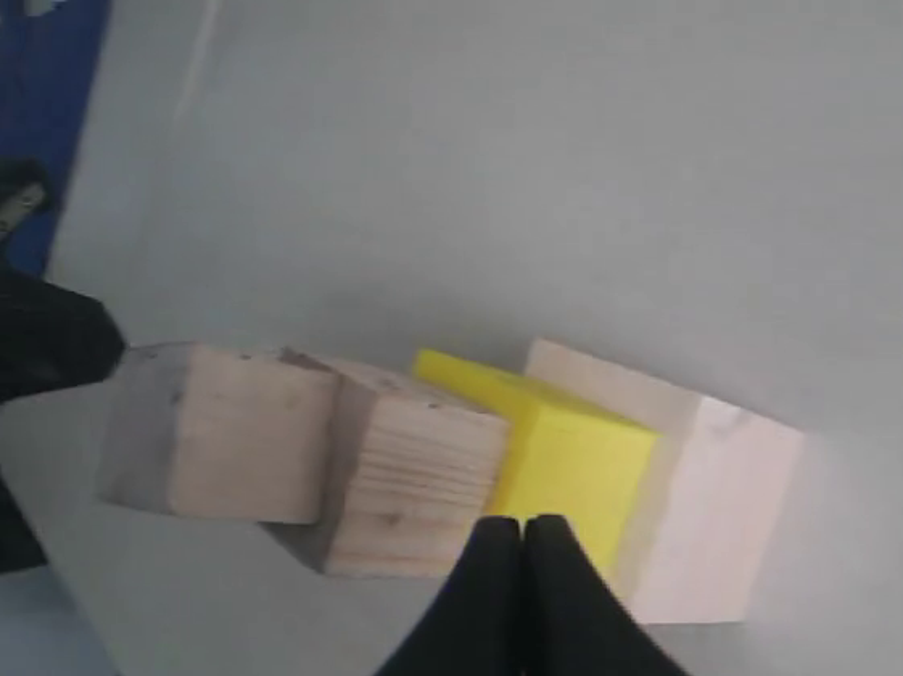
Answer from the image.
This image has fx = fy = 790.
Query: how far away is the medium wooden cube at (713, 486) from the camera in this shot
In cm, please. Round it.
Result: roughly 28 centimetres
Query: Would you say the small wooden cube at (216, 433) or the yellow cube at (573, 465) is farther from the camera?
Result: the yellow cube
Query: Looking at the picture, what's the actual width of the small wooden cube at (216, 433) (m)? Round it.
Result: roughly 0.05 metres
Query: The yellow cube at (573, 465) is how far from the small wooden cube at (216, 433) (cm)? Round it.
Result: roughly 11 centimetres
